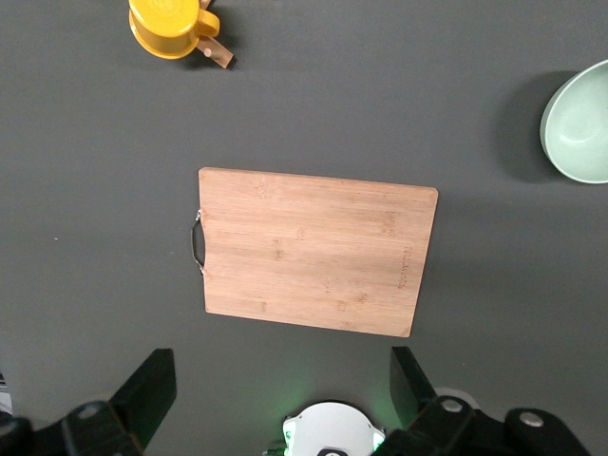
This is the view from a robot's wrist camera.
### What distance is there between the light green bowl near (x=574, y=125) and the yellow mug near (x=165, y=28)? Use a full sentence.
The vector from the light green bowl near (x=574, y=125) to the yellow mug near (x=165, y=28) has a length of 481 mm.

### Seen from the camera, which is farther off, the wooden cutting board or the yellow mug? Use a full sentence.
Of the wooden cutting board and the yellow mug, the more remote from the camera is the wooden cutting board.

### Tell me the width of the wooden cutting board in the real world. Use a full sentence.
The physical width of the wooden cutting board comes out to 325 mm.

